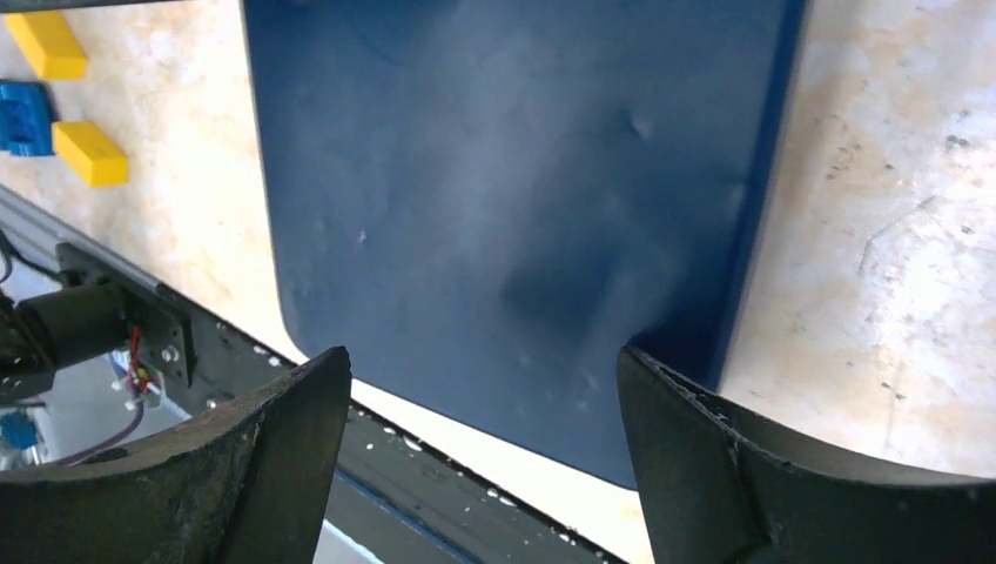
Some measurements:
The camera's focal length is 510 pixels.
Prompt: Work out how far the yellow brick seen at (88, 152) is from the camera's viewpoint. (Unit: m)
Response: 0.368

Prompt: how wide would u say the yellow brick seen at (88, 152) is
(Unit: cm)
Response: 3.3

